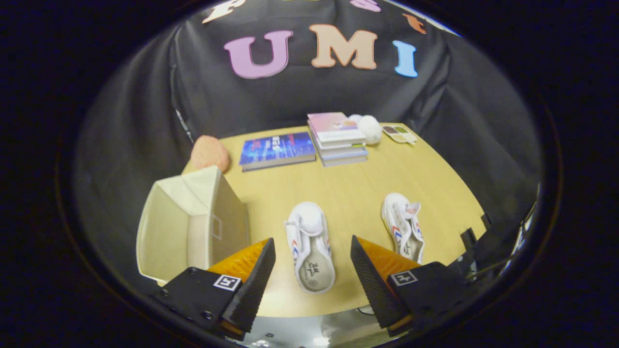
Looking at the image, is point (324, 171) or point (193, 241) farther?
point (324, 171)

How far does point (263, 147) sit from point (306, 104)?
36.3cm

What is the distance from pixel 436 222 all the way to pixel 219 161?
68.9 cm

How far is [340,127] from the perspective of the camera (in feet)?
1.718

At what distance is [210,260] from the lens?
14.4 cm

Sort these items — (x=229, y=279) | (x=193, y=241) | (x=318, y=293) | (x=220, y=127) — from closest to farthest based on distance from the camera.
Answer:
(x=229, y=279), (x=318, y=293), (x=193, y=241), (x=220, y=127)

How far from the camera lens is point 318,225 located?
286 mm

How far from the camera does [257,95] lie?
620 mm

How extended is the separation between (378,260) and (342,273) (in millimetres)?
222

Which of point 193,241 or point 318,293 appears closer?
point 318,293

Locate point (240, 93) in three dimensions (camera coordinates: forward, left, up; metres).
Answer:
(0.590, 0.346, 0.471)

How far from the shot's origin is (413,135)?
2.134 feet

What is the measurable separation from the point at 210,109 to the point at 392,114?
100.3cm

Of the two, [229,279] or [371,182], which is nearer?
[229,279]

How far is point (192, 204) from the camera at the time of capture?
1.054ft

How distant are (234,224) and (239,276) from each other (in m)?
0.233

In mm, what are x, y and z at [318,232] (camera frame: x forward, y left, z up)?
(268, -9, -107)

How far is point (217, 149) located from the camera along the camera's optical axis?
469 mm

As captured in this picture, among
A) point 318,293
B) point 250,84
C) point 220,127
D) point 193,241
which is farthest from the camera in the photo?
point 220,127

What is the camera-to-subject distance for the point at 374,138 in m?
0.539

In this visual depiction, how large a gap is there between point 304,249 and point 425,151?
66.7 centimetres

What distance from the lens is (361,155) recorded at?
1.662ft

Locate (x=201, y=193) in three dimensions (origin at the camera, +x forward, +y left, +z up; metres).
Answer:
(0.303, 0.259, -0.035)
